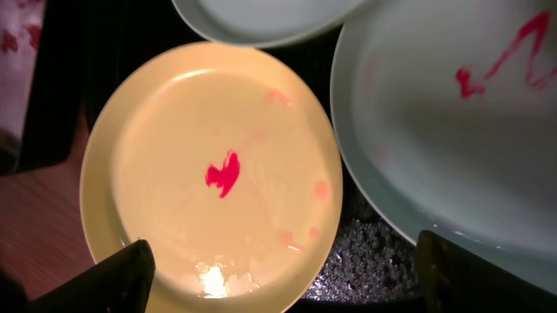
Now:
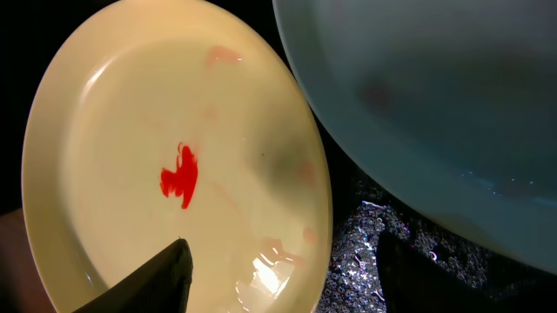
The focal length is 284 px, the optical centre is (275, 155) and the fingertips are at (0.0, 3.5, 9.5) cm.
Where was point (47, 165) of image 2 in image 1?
[108, 142]
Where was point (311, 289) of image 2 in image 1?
[309, 270]
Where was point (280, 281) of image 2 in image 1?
[285, 262]
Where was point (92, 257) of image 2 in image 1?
[125, 224]
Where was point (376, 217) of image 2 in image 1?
[359, 230]
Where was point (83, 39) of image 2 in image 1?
[173, 58]
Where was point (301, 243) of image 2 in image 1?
[307, 238]
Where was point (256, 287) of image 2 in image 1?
[265, 264]
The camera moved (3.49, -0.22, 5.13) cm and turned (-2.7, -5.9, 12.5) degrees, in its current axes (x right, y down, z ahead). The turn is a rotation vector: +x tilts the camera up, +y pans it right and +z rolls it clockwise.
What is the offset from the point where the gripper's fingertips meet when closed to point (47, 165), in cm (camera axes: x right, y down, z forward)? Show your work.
Same point in image 1: (108, 142)
Lens distortion: small
Corrected for the turn = (108, 142) rotated by (2.7, 5.9, -12.5) degrees = (145, 161)
Disparity in x = 145 - 47 = 98 px
Pixels from centre = 145 - 275 = -130 px
Depth = (focal length * move right - pixels from centre * move ahead) / disparity = (284 * 3.49 - (-130) * 5.13) / 98 = (991.16 - (-666.9)) / 98 = 1658.06 / 98 = 16.9 cm
Right of the camera: about -13.8 cm
Down from the camera: about 0.6 cm
Offset = (right, down, depth) - fingertips = (-13.8, 0.6, 16.9) - (0.0, 3.5, 9.5) = (-13.8, -2.9, 7.4) cm
Between the fingers? no
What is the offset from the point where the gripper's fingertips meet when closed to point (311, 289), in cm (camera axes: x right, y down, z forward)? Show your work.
Same point in image 1: (309, 270)
Lens distortion: small
Corrected for the turn = (309, 270) rotated by (2.7, 5.9, -12.5) degrees = (361, 244)
Disparity in x = 361 - 311 = 50 px
Pixels from centre = 361 - 275 = 86 px
Depth = (focal length * move right - pixels from centre * move ahead) / disparity = (284 * 3.49 - 86 * 5.13) / 50 = (991.16 - 441.18) / 50 = 549.98 / 50 = 11.0 cm
Right of the camera = (x - centre x) * depth / focal length = (311 - 275) * 11.0 / 284 = 1.4 cm
Down from the camera = (y - centre y) * depth / focal length = (289 - 155) * 11.0 / 284 = 5.2 cm
Offset = (right, down, depth) - fingertips = (1.4, 5.2, 11.0) - (0.0, 3.5, 9.5) = (1.4, 1.7, 1.5) cm
Between the fingers? no
